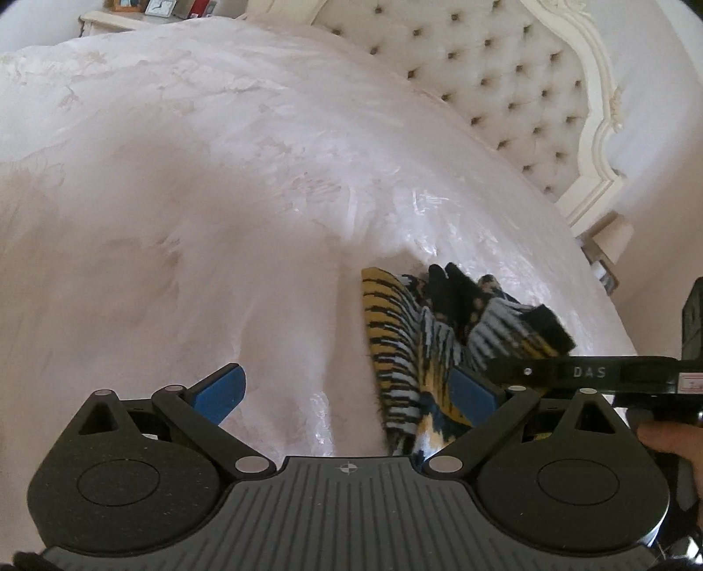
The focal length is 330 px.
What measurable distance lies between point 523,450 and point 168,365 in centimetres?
14.1

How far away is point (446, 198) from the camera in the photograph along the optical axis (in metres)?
0.527

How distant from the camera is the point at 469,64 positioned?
91.9cm

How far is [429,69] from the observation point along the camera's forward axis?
37.71 inches

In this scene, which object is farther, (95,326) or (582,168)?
(582,168)

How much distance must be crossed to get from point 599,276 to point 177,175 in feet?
5.971

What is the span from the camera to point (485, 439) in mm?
68

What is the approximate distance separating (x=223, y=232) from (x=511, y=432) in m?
0.196

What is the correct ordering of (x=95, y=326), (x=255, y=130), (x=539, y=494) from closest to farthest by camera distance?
(x=539, y=494)
(x=95, y=326)
(x=255, y=130)

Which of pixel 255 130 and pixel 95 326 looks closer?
pixel 95 326

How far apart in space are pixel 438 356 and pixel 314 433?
11.6 centimetres

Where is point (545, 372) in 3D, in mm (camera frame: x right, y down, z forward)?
(136, 51, 191)

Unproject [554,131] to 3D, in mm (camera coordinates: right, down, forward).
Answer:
(860, -688, 1034)

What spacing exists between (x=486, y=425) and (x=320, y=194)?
267 mm

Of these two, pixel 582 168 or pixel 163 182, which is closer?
pixel 163 182

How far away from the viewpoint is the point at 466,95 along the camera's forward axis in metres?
1.008

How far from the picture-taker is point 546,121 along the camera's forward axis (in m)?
1.014

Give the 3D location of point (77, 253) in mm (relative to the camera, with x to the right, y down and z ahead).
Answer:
(-138, -22, 125)

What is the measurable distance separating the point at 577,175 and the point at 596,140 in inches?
8.03

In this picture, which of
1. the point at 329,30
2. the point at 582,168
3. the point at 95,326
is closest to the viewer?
the point at 95,326

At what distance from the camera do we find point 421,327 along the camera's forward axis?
0.254m

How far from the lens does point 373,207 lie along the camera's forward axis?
343 millimetres

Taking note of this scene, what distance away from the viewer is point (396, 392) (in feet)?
0.692
